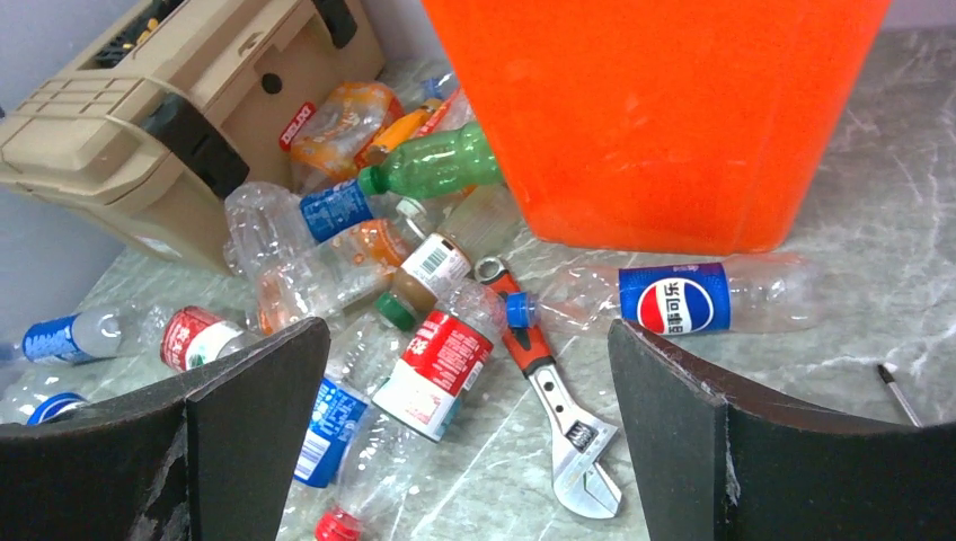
**Question:** Suppose the gripper grabbed at its current spot and missed the blue-labelled cola bottle seen at (676, 299); from the camera's view, was the miss to the right or left of the blue-labelled cola bottle seen at (676, 299)?
**Answer:** Left.

**Question:** For 'the gripper does not have the blue-labelled cola bottle seen at (676, 299) on its ___ side' to be inaccurate in the camera view, which word goes in the blank, left or right?
**Answer:** Right.

